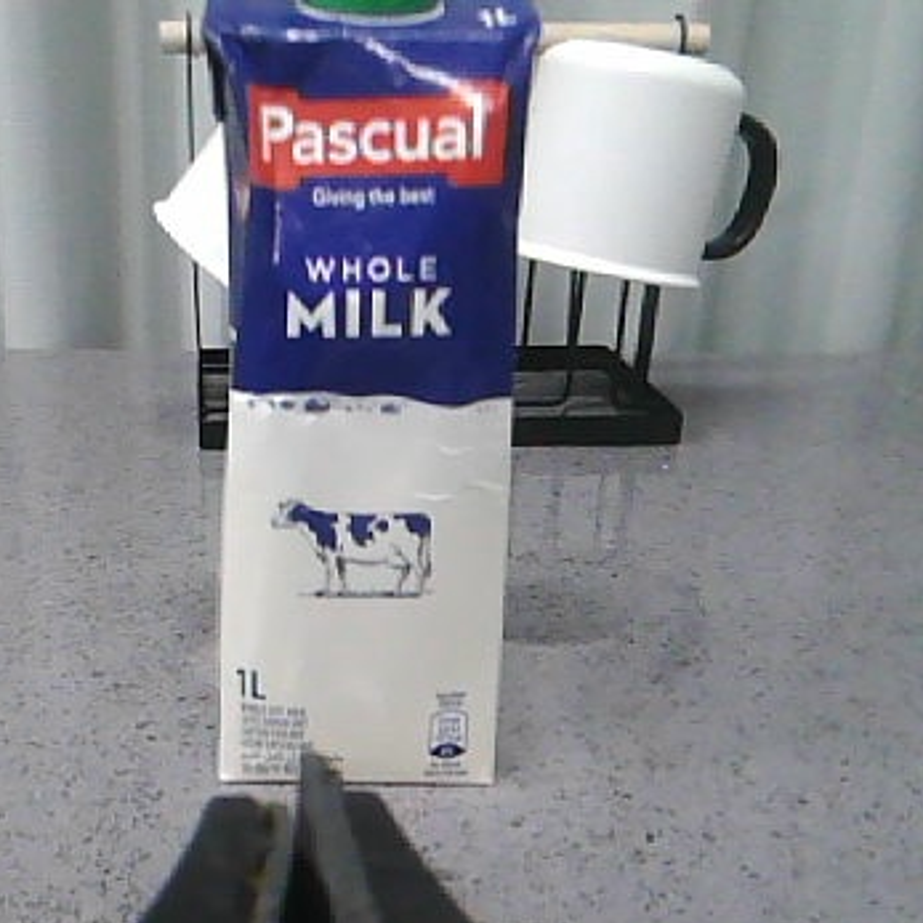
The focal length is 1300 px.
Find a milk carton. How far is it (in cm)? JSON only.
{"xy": [373, 121], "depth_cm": 27.7}
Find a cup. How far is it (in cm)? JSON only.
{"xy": [634, 126], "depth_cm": 52.3}
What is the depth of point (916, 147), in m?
0.729
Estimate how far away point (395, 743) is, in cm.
34.2
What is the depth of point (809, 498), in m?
0.550
